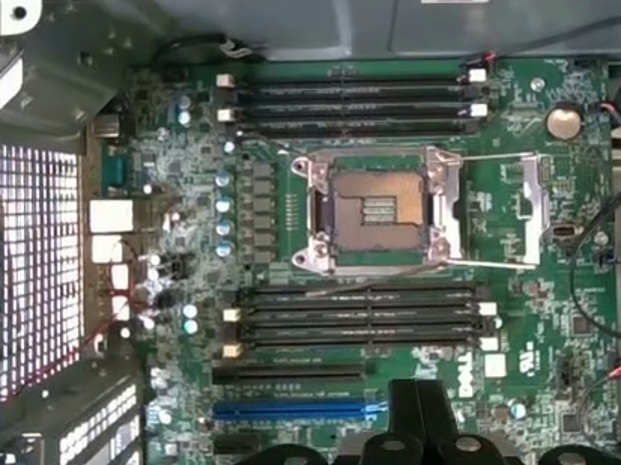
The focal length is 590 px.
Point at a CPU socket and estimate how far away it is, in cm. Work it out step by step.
Position in the image: (381, 218)
Endpoints: (308, 212), (453, 209)
Apparent span = sqrt((453 - 308)^2 + (212 - 209)^2) = 145 px
Physical span: about 8.7 cm
Depth = focal length * physical span / apparent span = 590 * 8.7 / 145 = 35.4 cm
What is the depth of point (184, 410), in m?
0.353
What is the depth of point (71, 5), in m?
0.232
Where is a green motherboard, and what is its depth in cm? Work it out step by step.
Position in the image: (287, 191)
Endpoints: (145, 284), (569, 247)
Apparent span = sqrt((569 - 145)^2 + (284 - 247)^2) = 426 px
Physical span: about 25.6 cm
Depth = focal length * physical span / apparent span = 590 * 25.6 / 426 = 35.5 cm
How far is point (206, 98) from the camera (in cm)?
35.9
